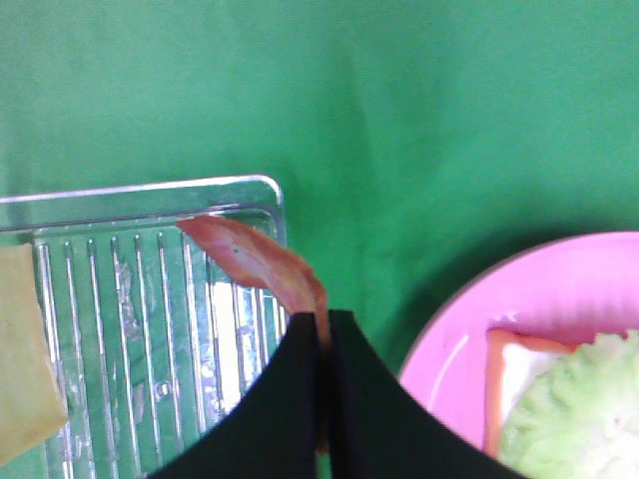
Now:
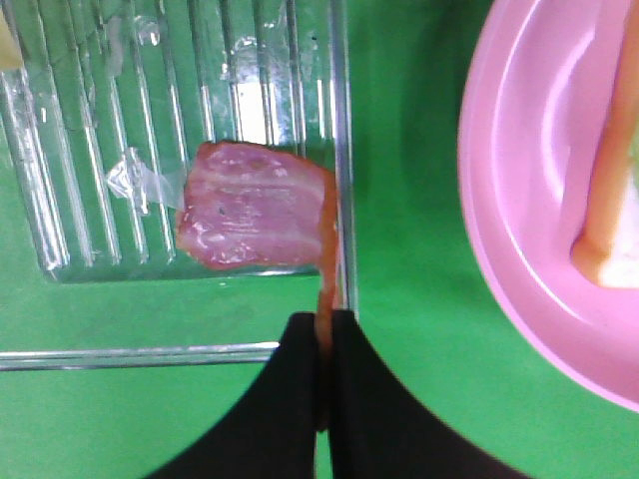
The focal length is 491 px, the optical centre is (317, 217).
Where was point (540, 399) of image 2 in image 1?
out of view
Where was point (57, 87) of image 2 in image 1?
[91, 430]
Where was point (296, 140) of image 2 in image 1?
hidden
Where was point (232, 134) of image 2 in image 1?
hidden
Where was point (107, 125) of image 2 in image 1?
[126, 456]
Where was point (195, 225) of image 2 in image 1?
out of view
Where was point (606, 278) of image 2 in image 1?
out of view
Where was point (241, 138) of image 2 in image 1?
hidden
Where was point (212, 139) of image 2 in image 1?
hidden
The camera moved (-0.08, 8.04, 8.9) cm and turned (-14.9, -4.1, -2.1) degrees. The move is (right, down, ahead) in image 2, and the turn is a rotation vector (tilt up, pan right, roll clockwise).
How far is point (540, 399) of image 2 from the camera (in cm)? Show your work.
Match in image 1: out of view, so can't triangulate
Depth ~ 21.0 cm
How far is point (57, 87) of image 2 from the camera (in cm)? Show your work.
Match in image 1: (91, 430)
Lens distortion: small
With the camera's turn undone = (91, 430) rotated by (14.9, 4.1, 2.1) degrees = (142, 280)
Shift in y = 280 - 87 = 193 px
Pixels from centre = 280 - 217 = 63 px
Depth = (focal length * move down - pixels from centre * move ahead) / shift = (491 * 8.04 - 63 * 8.9) / 193 = (3947.64 - 560.7) / 193 = 3386.94 / 193 = 17.5 cm
